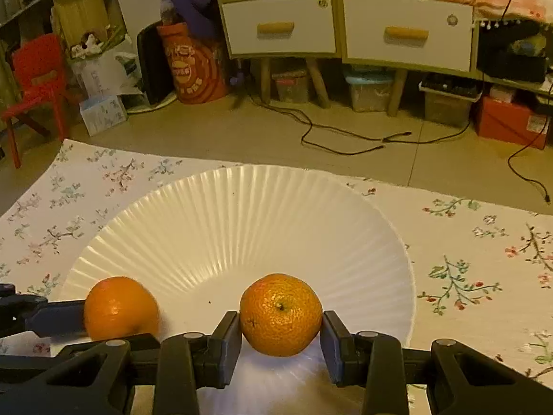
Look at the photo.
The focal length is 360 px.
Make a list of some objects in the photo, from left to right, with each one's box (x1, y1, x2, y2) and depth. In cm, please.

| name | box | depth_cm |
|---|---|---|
| red plastic chair | [1, 34, 75, 169] | 121.7 |
| cardboard box | [80, 96, 127, 136] | 127.4 |
| orange bucket | [157, 22, 228, 104] | 121.5 |
| black cable | [248, 91, 471, 156] | 111.3 |
| clear plastic storage box | [272, 69, 310, 103] | 113.4 |
| clear plastic storage box | [344, 67, 393, 112] | 101.9 |
| clear plastic storage box | [419, 79, 481, 128] | 94.4 |
| red box | [476, 96, 550, 149] | 82.7 |

